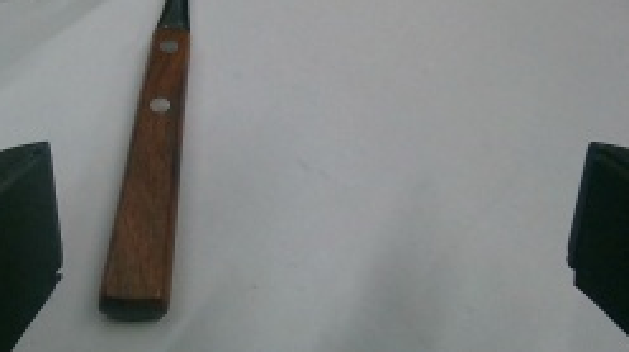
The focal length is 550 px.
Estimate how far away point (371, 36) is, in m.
0.213
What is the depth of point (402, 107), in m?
0.189
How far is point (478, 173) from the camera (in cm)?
17.3
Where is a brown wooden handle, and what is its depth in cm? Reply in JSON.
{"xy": [135, 292], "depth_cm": 12.6}
